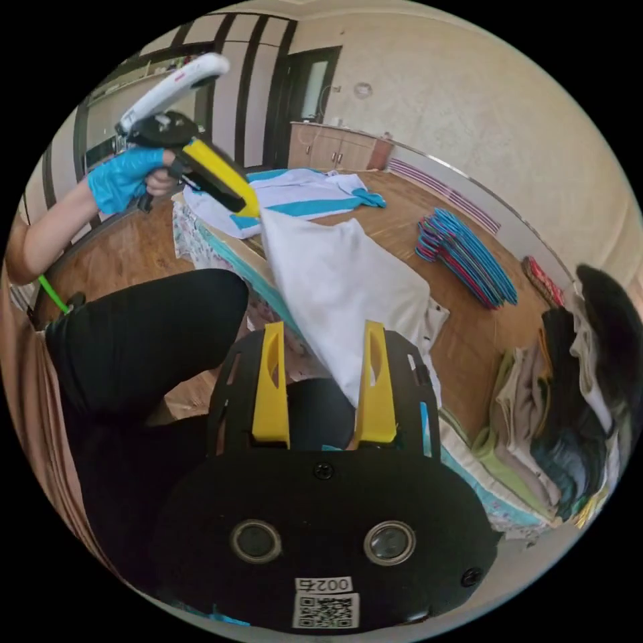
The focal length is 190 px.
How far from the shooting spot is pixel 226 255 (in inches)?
14.07

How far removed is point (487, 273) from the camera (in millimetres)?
389

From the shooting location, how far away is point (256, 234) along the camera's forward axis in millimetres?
396

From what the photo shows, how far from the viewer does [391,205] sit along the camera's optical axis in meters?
0.749

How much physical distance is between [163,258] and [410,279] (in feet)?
5.140

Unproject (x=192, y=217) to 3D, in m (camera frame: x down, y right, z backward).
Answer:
(-0.339, -0.416, -0.451)

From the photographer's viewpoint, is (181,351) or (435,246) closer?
(181,351)

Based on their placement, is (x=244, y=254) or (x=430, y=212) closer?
(x=244, y=254)

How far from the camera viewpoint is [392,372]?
0.081 meters

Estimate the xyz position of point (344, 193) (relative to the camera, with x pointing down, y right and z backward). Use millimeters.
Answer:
(-557, 89, -689)

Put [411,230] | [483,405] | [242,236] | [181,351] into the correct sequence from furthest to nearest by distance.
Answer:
[411,230] → [242,236] → [483,405] → [181,351]

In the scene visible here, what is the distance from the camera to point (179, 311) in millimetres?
234

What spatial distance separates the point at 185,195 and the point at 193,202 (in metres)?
0.119

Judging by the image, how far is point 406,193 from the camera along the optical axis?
1.046 metres

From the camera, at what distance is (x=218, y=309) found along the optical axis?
0.290 m

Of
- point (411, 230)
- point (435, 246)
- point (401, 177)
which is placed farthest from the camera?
point (401, 177)

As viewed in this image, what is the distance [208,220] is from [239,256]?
0.762ft

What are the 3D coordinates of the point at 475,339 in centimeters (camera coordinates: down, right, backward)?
(3.7, 36.9, -36.9)

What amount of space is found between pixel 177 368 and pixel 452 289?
0.659 meters

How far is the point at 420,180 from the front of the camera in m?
1.385

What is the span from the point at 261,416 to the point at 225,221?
20.52 inches

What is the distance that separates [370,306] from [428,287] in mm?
191

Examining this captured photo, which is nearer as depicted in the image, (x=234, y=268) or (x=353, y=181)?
(x=234, y=268)
